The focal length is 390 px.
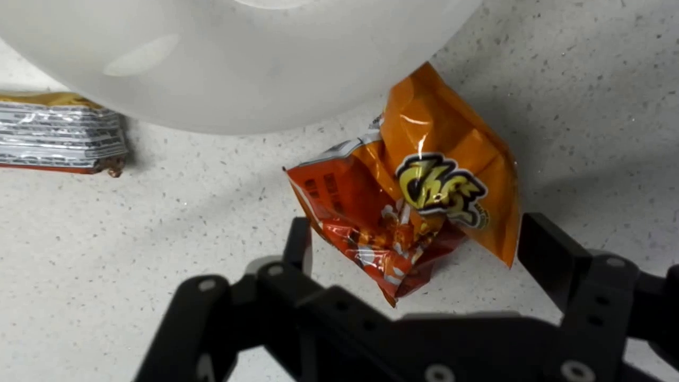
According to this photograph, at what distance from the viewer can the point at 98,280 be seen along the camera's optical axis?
10.30 inches

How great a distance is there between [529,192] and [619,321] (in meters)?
0.155

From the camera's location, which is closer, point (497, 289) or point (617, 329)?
point (617, 329)

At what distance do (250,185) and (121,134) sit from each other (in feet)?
0.256

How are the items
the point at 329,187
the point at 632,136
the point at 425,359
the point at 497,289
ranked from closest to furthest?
the point at 425,359, the point at 329,187, the point at 632,136, the point at 497,289

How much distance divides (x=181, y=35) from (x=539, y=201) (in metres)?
0.214

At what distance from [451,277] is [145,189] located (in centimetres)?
19.9

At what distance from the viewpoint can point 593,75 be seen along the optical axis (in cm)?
20.4

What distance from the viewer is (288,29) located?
0.660 feet

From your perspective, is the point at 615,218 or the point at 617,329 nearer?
the point at 617,329

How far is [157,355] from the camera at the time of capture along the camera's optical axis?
0.081 m

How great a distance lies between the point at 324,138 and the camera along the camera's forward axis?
0.222m

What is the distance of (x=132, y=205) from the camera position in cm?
24.2

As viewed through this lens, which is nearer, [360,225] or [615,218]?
[360,225]

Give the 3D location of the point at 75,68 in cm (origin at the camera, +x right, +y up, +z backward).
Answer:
(-9.6, 4.3, -13.9)

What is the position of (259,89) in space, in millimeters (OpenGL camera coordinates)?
(-36, 41, -165)

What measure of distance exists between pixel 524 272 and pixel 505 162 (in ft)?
0.355

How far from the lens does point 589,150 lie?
0.710ft

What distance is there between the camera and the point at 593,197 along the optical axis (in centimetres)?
22.5

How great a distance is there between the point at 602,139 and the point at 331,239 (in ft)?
0.523

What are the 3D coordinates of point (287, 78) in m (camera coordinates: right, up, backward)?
(-0.025, 0.048, -0.173)

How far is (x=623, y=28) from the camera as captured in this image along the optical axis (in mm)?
196

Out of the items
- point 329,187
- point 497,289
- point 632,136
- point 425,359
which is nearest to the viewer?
point 425,359
